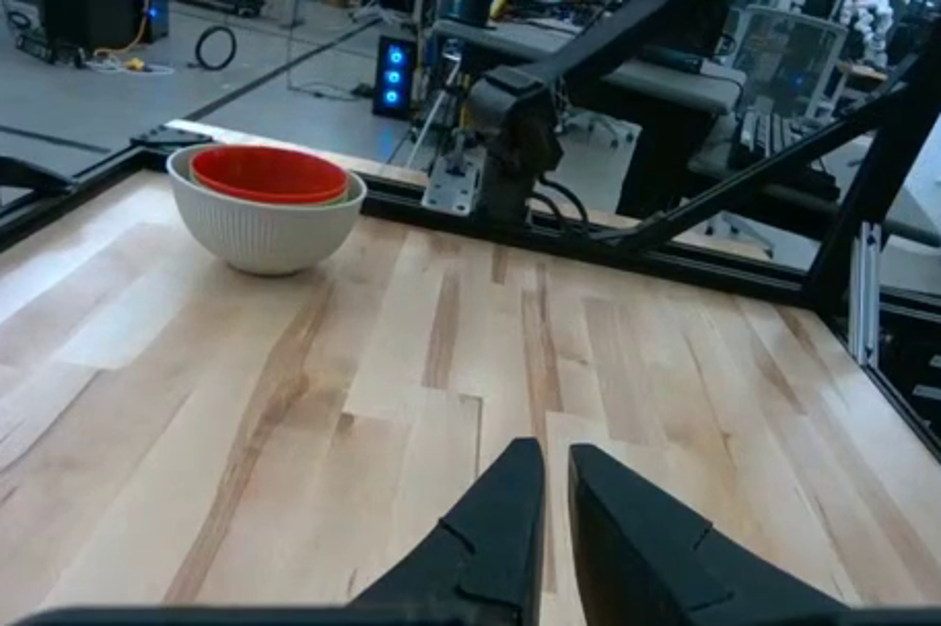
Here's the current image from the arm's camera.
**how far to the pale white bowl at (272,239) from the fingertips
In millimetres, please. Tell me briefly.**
The distance from the fingertips to the pale white bowl at (272,239) is 426 millimetres.

